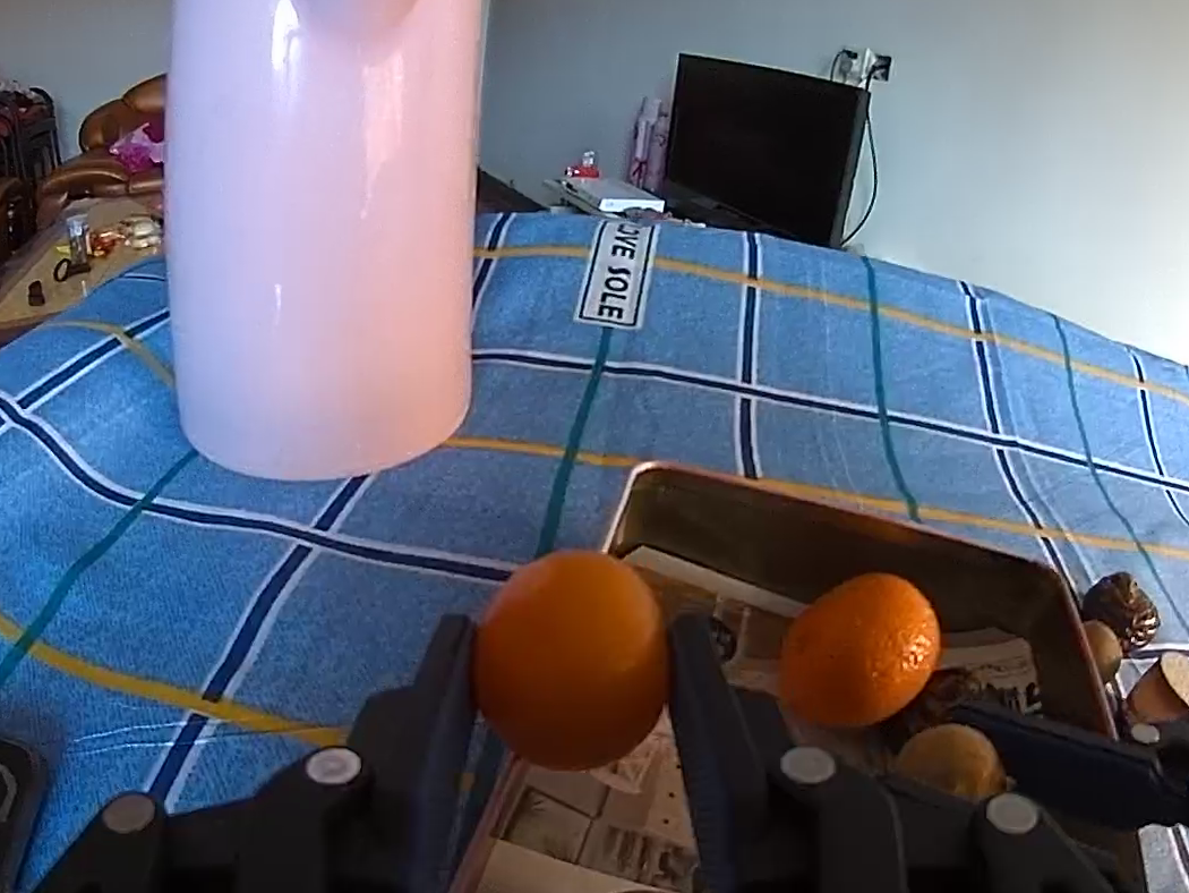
In reality, the orange at column 567, row 669 is 31 mm wide.
The estimated depth of the pink kettle at column 328, row 25 from the camera is 175 mm.
